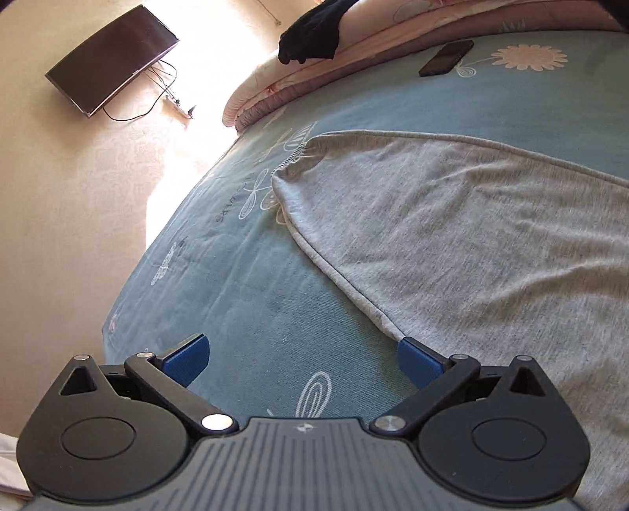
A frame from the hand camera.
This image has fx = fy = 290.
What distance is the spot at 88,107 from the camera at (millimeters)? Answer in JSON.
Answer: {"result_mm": 977}
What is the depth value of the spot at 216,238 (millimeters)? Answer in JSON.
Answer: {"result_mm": 534}
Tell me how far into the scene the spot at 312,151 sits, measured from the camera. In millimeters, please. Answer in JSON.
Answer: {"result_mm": 440}
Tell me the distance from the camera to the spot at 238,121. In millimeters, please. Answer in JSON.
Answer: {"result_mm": 1073}
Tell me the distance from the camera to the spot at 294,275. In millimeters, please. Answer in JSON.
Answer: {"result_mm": 321}
